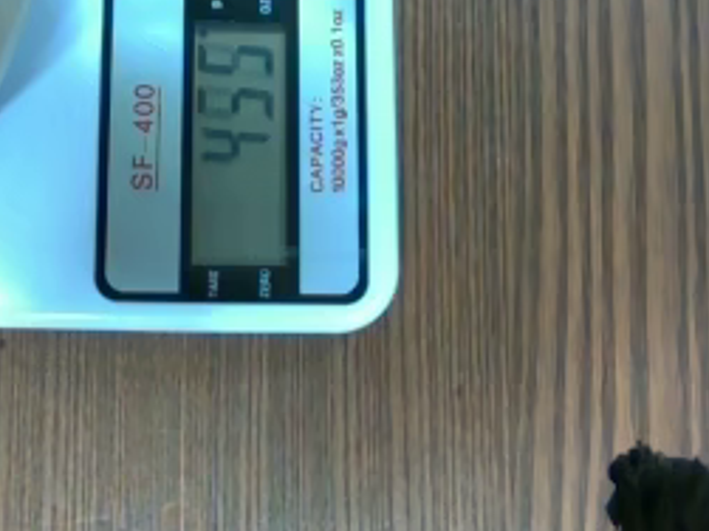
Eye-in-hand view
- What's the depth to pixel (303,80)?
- Roughly 19.2 centimeters.
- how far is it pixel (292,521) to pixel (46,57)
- ~11.3 centimeters
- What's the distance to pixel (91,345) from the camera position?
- Somewhere near 20.4 centimeters.
